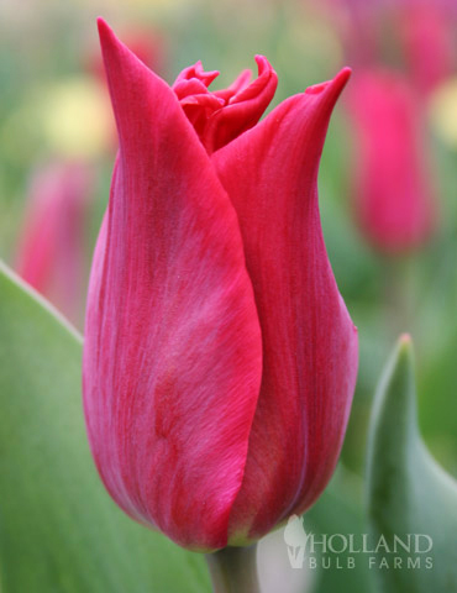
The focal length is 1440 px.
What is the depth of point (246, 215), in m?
0.186
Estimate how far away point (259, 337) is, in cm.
18.9
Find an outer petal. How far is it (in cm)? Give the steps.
Location: (169, 323)
Endpoints: (103, 22), (184, 545)
Apparent span = √((184 − 103)² + (545 − 22)²) = 529 px
True span ≈ 7.0 cm
Distance = focal length × true span / apparent span = 1440 × 7.0 / 529 = 19.1 cm
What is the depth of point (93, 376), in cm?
20.1
